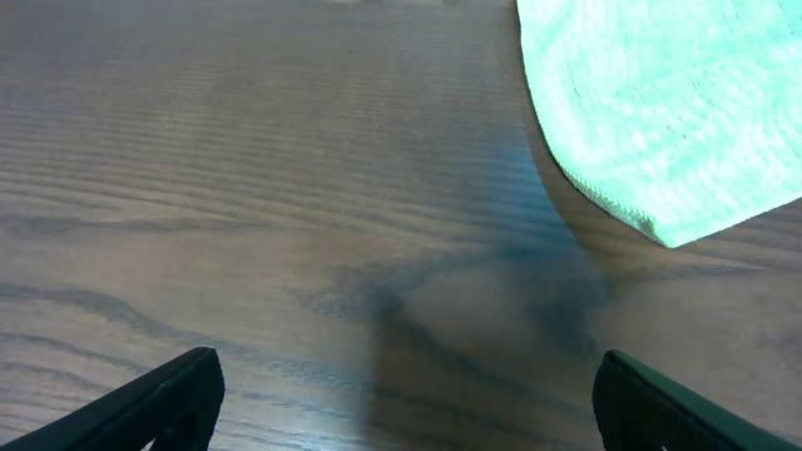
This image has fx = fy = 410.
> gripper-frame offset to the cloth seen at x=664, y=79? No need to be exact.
6 inches to the right, 2 inches up, 7 inches forward
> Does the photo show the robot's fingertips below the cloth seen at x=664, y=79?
yes
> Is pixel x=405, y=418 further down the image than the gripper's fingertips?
yes
